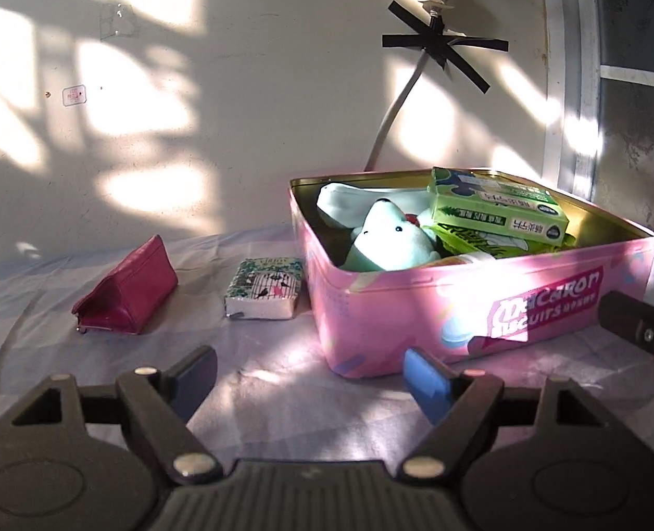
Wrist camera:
**Question:** How far away from the viewer does the spot at (487,73) sit?
**Answer:** 52.6 cm

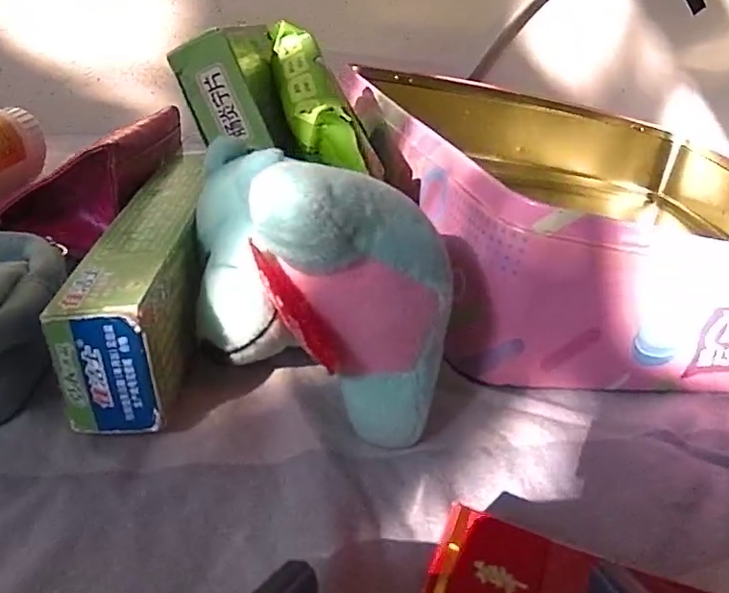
**Question:** How far away from the viewer does the spot at (618,88) sit?
**Answer:** 61.0 cm

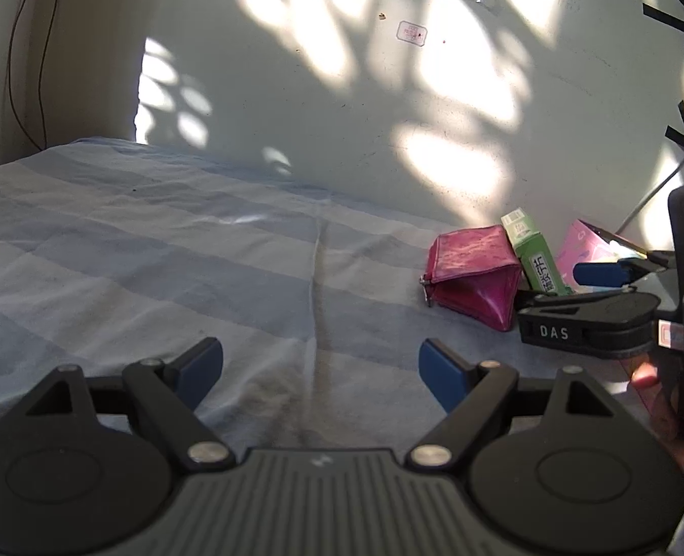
**Question:** How far away from the viewer does the spot at (327,547) sit?
**Answer:** 4.3 cm

